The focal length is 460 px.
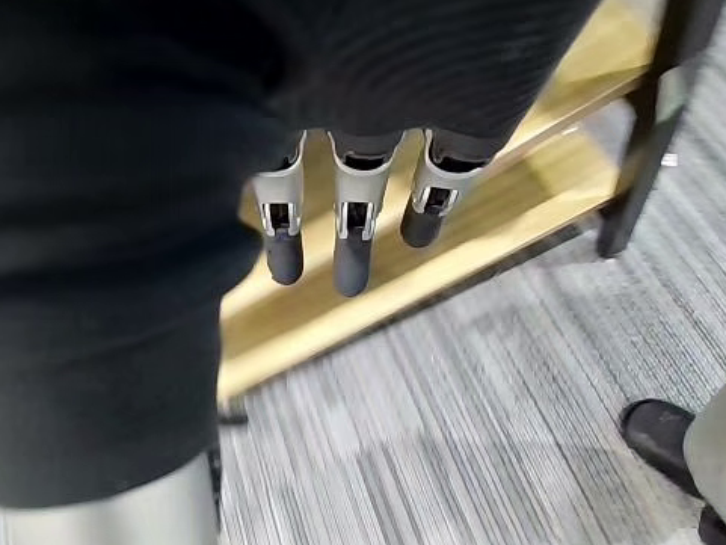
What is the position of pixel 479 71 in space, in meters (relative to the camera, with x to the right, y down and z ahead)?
(0.015, -0.027, 0.065)

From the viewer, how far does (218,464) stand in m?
0.066

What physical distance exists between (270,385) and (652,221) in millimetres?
530

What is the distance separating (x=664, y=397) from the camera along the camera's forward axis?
513 mm

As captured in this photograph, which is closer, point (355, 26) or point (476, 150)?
point (355, 26)

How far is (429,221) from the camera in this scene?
0.538ft

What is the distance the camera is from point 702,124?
589 mm

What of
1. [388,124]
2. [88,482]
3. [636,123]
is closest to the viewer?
[88,482]

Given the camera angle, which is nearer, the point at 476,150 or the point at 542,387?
the point at 476,150

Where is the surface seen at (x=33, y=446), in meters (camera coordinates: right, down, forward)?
(-0.036, 0.019, 0.046)

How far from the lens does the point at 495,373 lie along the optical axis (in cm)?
56.8

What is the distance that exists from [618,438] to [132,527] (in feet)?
1.890

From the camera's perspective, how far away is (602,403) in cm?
52.8

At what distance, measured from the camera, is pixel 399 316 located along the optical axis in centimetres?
62.5

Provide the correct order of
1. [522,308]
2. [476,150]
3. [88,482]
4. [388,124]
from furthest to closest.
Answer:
[522,308] → [476,150] → [388,124] → [88,482]

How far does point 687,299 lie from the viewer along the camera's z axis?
53.5 cm

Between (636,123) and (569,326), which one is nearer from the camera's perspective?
(636,123)

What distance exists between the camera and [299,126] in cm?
6.6

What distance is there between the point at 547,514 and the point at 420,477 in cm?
14.2

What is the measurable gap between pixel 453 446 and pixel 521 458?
0.076m

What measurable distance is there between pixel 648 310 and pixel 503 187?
216 millimetres

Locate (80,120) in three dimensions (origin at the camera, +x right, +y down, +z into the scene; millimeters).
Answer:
(-26, -14, 41)
